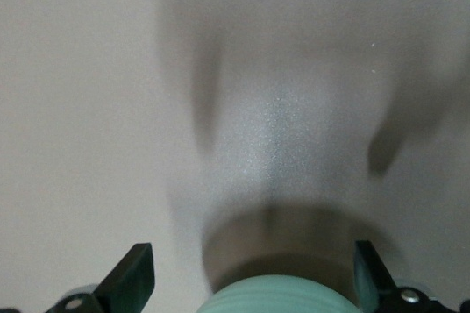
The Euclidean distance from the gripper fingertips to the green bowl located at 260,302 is 3 cm.
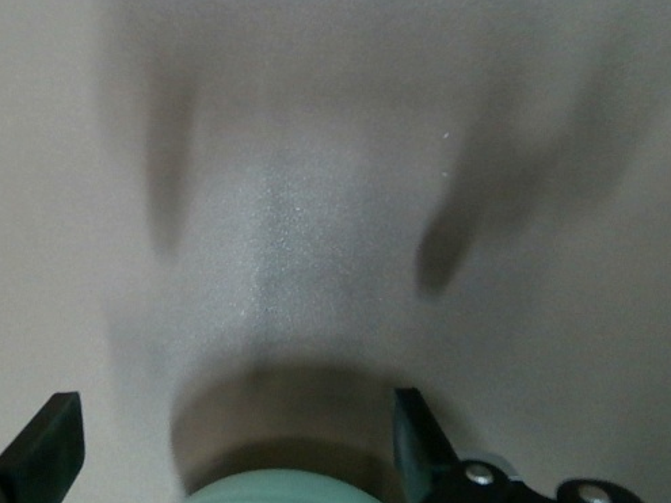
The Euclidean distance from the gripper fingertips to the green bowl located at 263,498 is 5 cm.
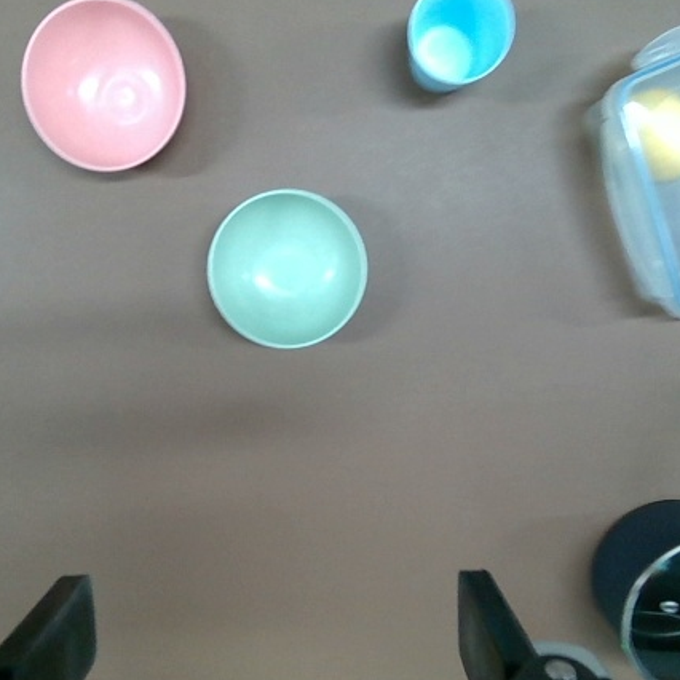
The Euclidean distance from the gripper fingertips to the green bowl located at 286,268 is 43 cm.
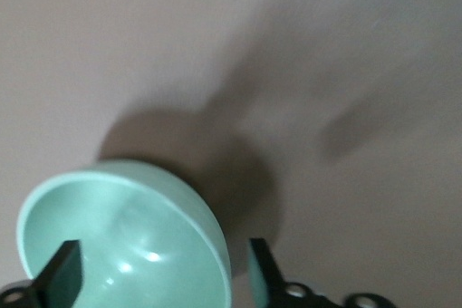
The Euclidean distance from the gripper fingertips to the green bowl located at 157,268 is 9 cm.
